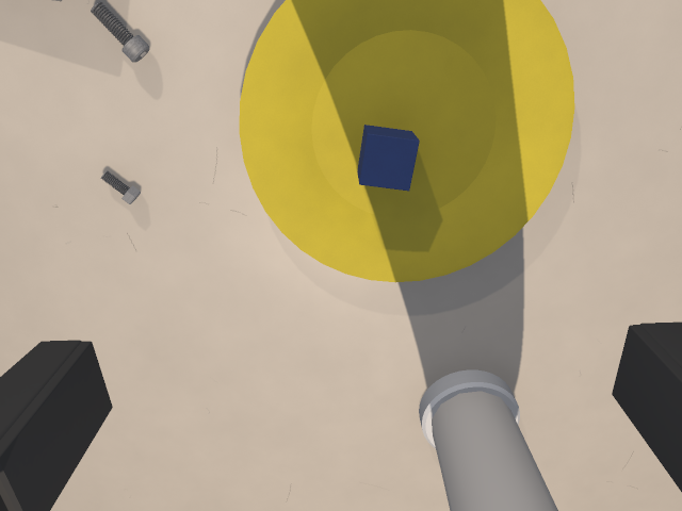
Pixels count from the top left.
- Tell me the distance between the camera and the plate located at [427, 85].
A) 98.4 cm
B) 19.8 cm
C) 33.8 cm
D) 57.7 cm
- C) 33.8 cm
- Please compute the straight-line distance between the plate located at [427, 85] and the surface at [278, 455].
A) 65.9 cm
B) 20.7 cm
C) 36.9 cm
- C) 36.9 cm
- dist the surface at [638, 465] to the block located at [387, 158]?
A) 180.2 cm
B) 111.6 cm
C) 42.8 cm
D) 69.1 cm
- C) 42.8 cm
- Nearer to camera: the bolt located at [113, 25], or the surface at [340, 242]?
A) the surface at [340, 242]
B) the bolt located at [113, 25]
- B) the bolt located at [113, 25]
